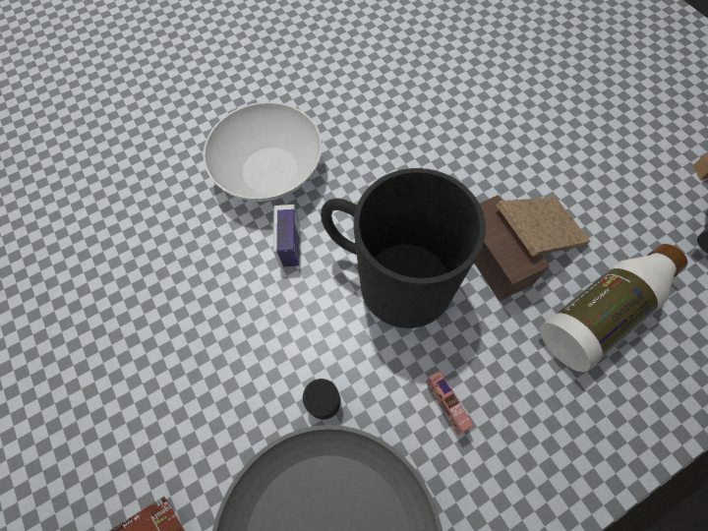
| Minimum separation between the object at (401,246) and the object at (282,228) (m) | 0.033 |
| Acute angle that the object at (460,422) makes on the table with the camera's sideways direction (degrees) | 61 |
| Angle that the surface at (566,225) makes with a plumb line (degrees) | 57 |
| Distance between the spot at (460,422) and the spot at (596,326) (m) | 0.137 |
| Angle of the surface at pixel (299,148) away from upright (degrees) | 47 |
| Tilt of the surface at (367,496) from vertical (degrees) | 90 |
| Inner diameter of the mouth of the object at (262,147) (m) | 0.119 |
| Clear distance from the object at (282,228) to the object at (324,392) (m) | 0.120 |
